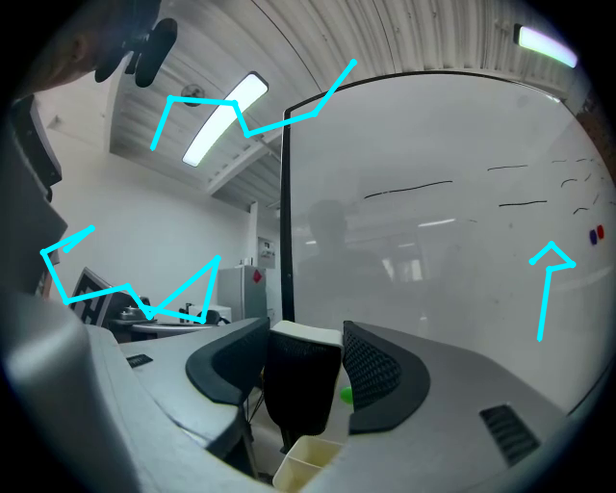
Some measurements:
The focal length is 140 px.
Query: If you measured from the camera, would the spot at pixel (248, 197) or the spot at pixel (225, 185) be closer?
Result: the spot at pixel (225, 185)
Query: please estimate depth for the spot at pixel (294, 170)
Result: around 0.27 m
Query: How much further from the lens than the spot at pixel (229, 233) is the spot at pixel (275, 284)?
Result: around 0.46 m
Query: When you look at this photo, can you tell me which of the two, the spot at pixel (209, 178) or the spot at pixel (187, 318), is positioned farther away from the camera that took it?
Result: the spot at pixel (209, 178)
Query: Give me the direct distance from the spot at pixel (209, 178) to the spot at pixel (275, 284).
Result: around 2.45 m
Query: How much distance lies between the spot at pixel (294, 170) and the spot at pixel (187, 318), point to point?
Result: around 2.31 m
